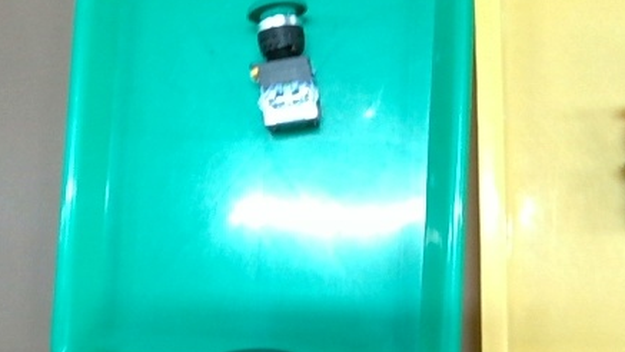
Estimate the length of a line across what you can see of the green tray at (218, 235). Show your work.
Real size ~ 24.7 cm
Opposite edges: (69, 133), (467, 154)
Apparent size = sqrt((467 - 69)**2 + (154 - 133)**2) = 399 px
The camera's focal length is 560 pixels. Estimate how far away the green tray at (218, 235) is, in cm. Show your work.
Depth = focal length * real size / apparent size = 560 * 24.7 / 399 = 34.7 cm
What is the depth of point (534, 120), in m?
0.347
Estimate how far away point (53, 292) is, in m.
0.374
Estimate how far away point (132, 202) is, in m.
0.371
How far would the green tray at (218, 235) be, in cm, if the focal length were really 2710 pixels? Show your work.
Depth = focal length * real size / apparent size = 2710 * 24.7 / 399 = 167.8 cm
